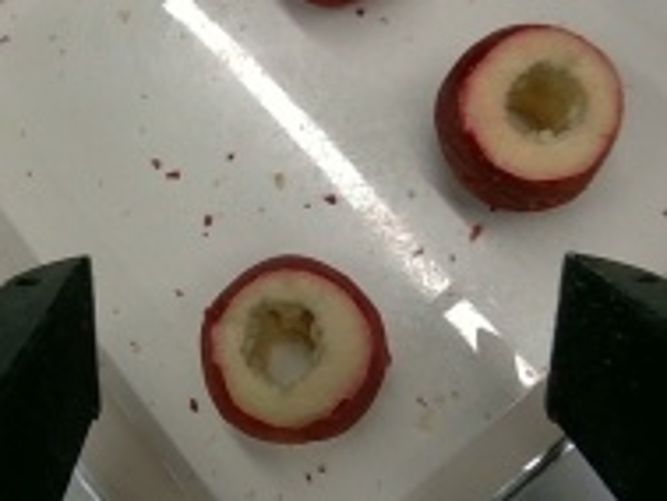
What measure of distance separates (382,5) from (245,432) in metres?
0.09

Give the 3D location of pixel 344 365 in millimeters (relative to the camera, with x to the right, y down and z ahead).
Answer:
(1, 18, 120)

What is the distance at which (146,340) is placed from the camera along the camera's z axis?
14.2cm

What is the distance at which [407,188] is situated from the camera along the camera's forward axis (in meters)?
0.14

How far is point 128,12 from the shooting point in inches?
6.25

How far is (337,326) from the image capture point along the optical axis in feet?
0.40

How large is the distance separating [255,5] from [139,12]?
0.082 ft

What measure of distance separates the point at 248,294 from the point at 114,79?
62 millimetres

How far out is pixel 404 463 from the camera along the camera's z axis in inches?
5.28

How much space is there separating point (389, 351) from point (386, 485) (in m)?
0.02

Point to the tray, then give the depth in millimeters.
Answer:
(40,40), 159 millimeters

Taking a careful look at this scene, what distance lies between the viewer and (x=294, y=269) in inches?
4.82

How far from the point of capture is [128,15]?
0.520 feet

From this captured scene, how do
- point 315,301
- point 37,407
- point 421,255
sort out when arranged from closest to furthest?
point 37,407, point 315,301, point 421,255

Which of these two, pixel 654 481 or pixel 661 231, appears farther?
pixel 661 231

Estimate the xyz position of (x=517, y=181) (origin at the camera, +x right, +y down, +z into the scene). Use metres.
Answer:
(0.029, -0.011, 0.126)

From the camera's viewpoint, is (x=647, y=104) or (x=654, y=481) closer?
(x=654, y=481)

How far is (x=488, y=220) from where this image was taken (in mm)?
143
